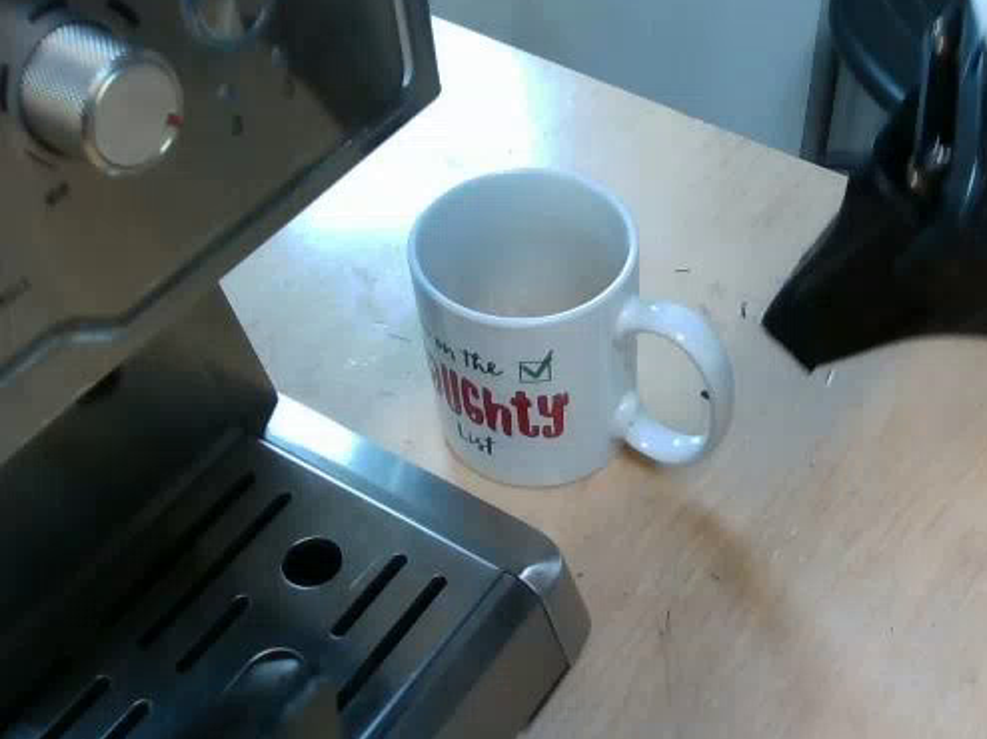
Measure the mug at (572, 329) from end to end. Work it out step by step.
Real span ≈ 11.6 cm
Endpoints: (543, 170), (599, 469)
Apparent span = √((599 - 543)² + (469 - 170)²) = 304 px
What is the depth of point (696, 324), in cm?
42.2
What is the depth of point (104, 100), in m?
0.173
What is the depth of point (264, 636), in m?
0.368
